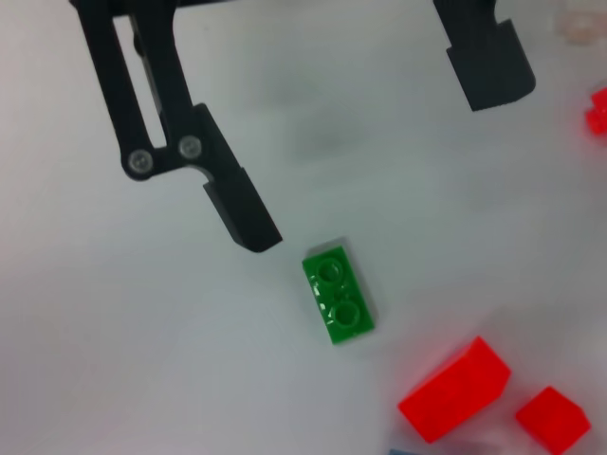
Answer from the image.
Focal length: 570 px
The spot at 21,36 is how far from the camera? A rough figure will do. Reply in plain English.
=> 243 millimeters, roughly.
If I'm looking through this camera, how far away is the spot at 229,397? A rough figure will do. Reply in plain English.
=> Roughly 203 millimeters from the viewpoint.
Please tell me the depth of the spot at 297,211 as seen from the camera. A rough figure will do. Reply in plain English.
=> I'd estimate 217 millimeters.
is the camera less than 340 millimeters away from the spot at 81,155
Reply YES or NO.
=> YES
